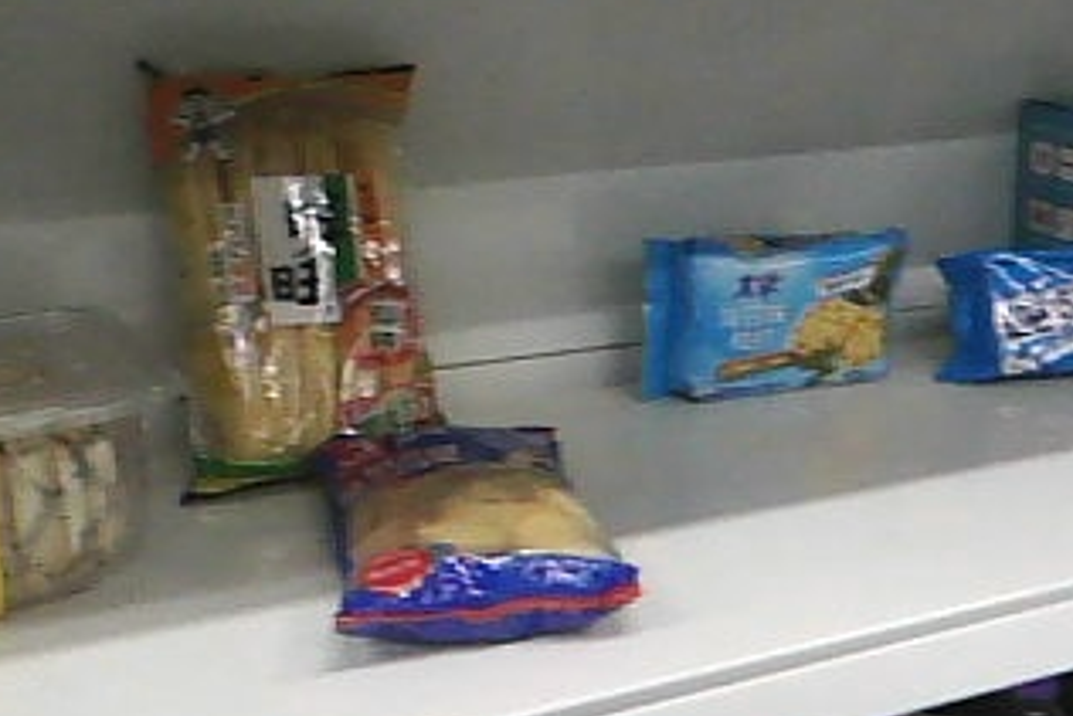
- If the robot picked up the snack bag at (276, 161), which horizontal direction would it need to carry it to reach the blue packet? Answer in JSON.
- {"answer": "right"}
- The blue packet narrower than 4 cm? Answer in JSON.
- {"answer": false}
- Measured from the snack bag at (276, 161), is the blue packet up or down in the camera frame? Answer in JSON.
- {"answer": "down"}
